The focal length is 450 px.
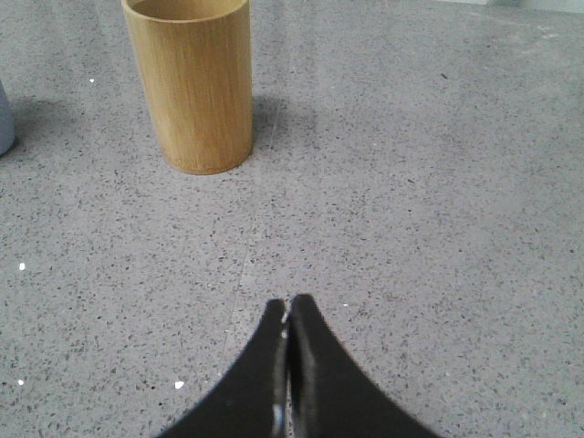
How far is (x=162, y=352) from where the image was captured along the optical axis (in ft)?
0.87

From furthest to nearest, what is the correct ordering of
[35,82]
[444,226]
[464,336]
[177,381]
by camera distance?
[35,82] > [444,226] > [464,336] > [177,381]

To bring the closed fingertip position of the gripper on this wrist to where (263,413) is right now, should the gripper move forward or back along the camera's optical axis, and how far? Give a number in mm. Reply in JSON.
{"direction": "back", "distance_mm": 51}

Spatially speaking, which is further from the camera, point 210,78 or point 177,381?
point 210,78

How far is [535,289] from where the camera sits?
30.5 cm

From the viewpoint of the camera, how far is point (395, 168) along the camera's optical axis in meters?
0.38

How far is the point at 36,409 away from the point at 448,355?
9.19 inches

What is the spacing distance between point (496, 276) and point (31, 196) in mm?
345

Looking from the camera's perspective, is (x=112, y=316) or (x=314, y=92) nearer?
(x=112, y=316)

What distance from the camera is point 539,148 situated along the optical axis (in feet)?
1.34

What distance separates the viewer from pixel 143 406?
24.6 cm

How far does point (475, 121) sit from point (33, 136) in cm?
40.1

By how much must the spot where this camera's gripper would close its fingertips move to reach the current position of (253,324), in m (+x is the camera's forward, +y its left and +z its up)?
(0.164, 0.025, -0.040)

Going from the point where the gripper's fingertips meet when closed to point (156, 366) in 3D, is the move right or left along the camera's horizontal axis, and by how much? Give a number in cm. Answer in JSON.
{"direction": "left", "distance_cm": 7.9}

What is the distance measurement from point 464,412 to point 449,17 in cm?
49.6

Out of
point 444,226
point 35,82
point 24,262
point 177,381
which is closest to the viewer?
point 177,381

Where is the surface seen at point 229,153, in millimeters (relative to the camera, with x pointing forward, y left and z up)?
(359, 48, 44)

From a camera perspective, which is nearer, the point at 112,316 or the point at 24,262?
the point at 112,316

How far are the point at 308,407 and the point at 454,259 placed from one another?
261 millimetres

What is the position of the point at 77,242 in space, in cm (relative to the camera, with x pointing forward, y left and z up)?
(31.8, 14.9, -2.4)

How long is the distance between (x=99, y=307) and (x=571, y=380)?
0.944 ft

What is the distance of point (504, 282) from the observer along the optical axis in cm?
30.8

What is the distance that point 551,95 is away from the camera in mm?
466

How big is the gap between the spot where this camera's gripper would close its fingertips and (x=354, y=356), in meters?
0.17

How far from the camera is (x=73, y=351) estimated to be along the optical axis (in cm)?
26.5

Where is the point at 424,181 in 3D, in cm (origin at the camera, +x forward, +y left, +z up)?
(37.3, -11.2, 2.3)

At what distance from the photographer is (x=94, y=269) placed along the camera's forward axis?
0.994 ft
